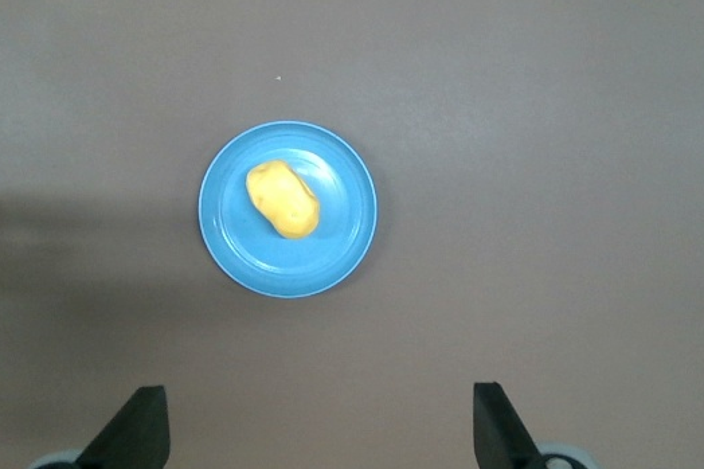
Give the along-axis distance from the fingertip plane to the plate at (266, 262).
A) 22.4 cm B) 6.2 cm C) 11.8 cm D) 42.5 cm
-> D
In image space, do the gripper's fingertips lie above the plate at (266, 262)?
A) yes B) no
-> B
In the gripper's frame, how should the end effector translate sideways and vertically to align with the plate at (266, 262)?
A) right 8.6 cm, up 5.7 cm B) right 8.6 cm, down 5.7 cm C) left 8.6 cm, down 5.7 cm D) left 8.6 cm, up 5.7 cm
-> C
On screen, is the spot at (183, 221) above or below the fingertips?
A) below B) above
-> B
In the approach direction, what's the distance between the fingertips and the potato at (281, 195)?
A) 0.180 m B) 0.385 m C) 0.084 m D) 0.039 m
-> B
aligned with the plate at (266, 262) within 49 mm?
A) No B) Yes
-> A
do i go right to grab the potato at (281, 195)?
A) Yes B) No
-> B
